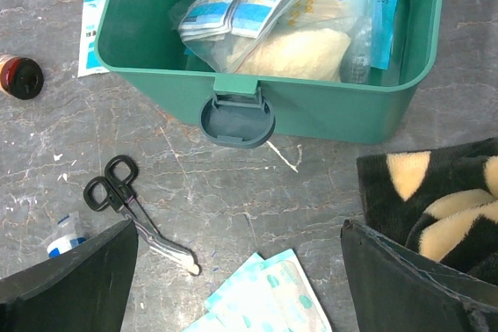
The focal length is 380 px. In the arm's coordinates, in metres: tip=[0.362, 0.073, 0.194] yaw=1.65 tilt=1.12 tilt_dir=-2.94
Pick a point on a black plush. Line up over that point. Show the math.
Black plush: at (487, 201)
Spot straight below the gripper: (293, 250)
Gap right in the picture: about 0.134 m
Gap up in the picture: about 0.028 m
Picture right, in the arm's axes = (cos(yaw), sin(yaw)) = (cos(1.65), sin(1.65)) = (-0.079, 0.997)
Picture up, in the arm's axes = (-sin(yaw), cos(yaw)) = (-0.997, -0.079)
Move = gap right * picture right + gap up * picture up = 0.134 * (-0.079, 0.997) + 0.028 * (-0.997, -0.079) = (-0.039, 0.131) m
New position = tip + move = (0.362, 0.073) + (-0.039, 0.131) = (0.323, 0.204) m
Length of the move = sqrt((-0.039)^2 + 0.131^2) = 0.137 m
Lined up before the move (within 0.02 m)? 0.137 >= 0.02, so no
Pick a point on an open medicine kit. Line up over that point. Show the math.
Open medicine kit: at (311, 113)
Spot straight below the gripper: (293, 250)
Gap right in the picture: about 0.024 m
Gap up in the picture: about 0.090 m
Picture right, in the arm's axes = (cos(yaw), sin(yaw)) = (cos(1.65), sin(1.65)) = (-0.079, 0.997)
Picture up, in the arm's axes = (-sin(yaw), cos(yaw)) = (-0.997, -0.079)
Move = gap right * picture right + gap up * picture up = 0.024 * (-0.079, 0.997) + 0.090 * (-0.997, -0.079) = (-0.092, 0.017) m
New position = tip + move = (0.362, 0.073) + (-0.092, 0.017) = (0.270, 0.090) m
Length of the move = sqrt((-0.092)^2 + 0.017^2) = 0.094 m
Lined up before the move (within 0.02 m)? 0.094 >= 0.02, so no
